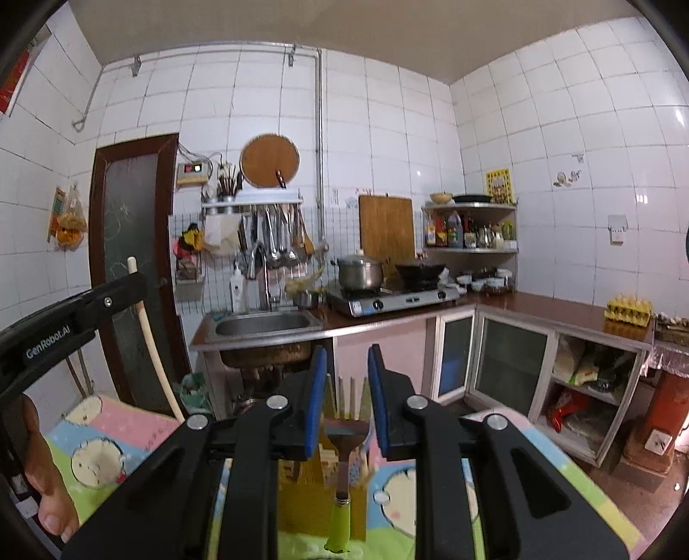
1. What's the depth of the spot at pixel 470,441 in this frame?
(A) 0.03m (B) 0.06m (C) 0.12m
B
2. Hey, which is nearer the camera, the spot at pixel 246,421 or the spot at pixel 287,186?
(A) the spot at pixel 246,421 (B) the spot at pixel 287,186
A
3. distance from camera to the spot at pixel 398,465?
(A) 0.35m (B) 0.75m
A
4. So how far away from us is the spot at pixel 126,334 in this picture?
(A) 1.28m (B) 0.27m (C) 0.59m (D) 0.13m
A
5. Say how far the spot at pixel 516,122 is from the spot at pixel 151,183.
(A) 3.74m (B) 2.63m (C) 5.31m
B
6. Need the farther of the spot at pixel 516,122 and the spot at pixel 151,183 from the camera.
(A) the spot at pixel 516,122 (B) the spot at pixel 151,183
A
